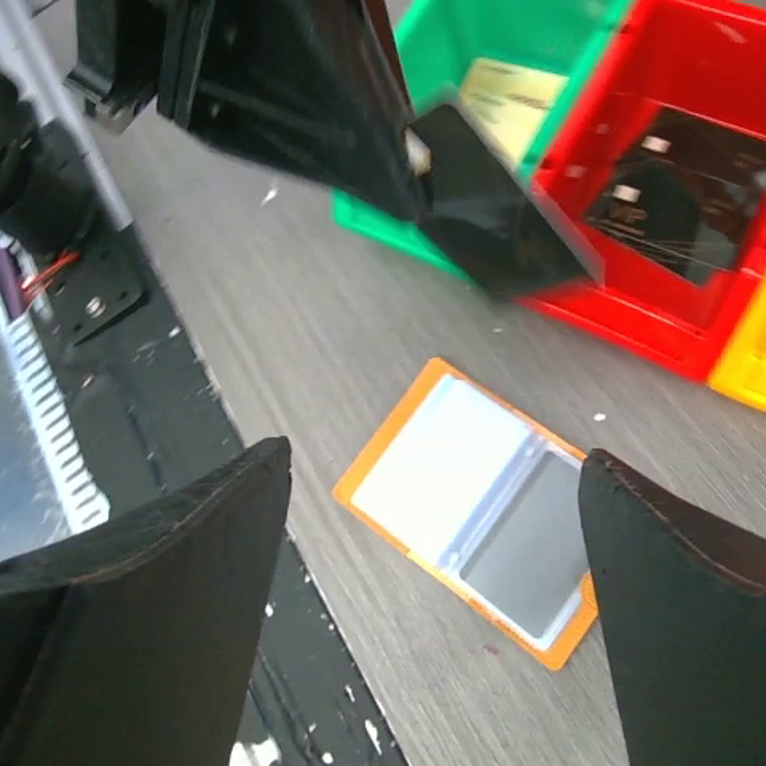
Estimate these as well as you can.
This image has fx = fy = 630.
Hit the green bin at <559, 39> sideways toward the nearest side edge of the frame. Which way is that, left or right?
Options: right | left
right
As a diptych made by cutting this image in two, which panel omits the black card at <683, 195>, right or left?
Options: right | left
left
